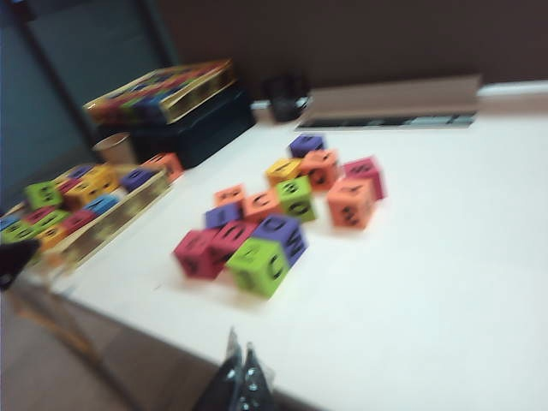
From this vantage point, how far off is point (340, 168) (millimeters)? 687 millimetres
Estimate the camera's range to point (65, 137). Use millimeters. 3127 millimetres
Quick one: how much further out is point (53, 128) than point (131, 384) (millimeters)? 1715 millimetres
